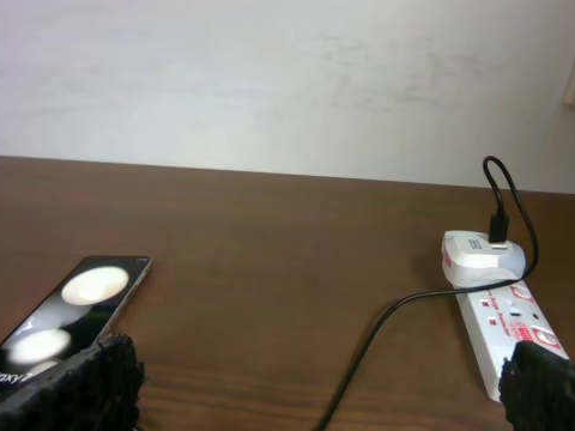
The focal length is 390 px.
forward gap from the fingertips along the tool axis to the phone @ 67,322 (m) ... 0.179
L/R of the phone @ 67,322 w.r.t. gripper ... left
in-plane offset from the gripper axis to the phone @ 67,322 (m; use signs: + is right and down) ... (-0.215, 0.142)
